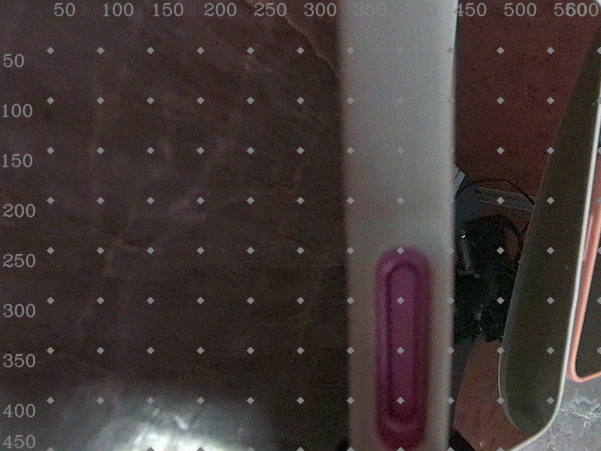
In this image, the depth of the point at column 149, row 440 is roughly 0.105 m.
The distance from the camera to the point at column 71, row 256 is 0.092 m.
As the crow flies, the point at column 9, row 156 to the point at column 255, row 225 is 0.044 m.
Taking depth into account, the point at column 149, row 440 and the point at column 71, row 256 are 0.042 m apart.
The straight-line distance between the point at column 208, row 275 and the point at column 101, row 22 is 0.049 m.
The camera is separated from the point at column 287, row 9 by 0.096 m.
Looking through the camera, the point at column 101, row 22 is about 0.085 m away.
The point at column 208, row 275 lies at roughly 0.102 m from the camera.
